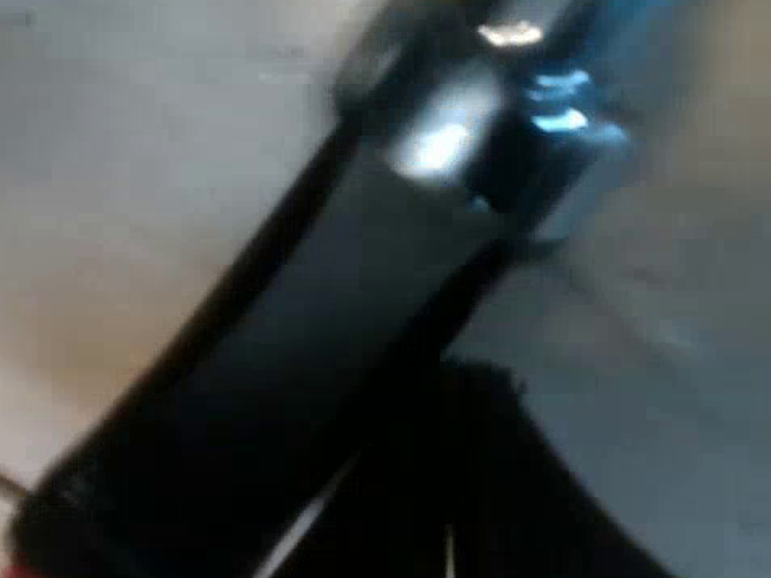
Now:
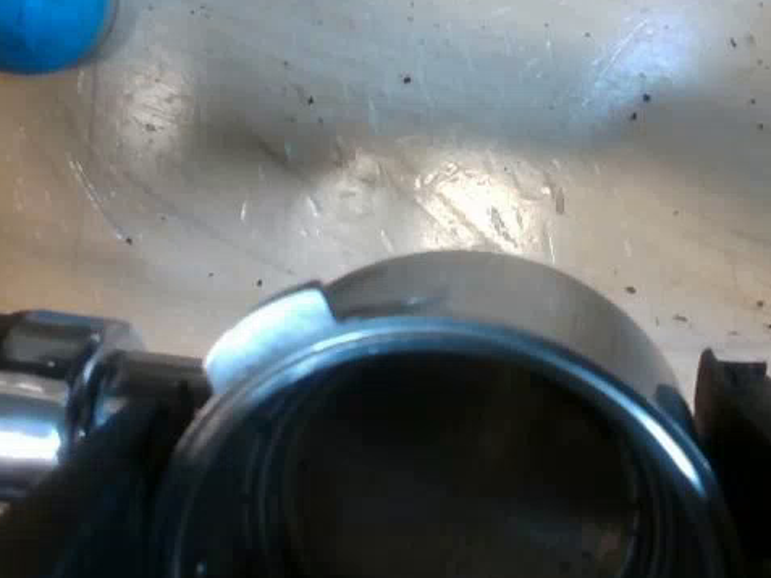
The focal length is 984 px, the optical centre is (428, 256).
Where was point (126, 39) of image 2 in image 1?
out of view
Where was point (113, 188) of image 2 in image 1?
out of view
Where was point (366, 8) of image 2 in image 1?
out of view
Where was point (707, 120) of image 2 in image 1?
out of view
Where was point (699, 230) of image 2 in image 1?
out of view
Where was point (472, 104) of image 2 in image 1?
out of view
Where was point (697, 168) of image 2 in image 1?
out of view
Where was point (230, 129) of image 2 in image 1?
out of view
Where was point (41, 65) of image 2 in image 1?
out of view
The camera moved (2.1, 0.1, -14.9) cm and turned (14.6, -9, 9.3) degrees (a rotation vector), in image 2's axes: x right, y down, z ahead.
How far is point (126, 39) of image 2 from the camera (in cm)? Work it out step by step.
In image 1: out of view, so can't triangulate
Depth by eye: about 26.3 cm
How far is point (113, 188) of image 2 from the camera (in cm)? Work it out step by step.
In image 1: out of view, so can't triangulate
Depth by eye: about 27.6 cm
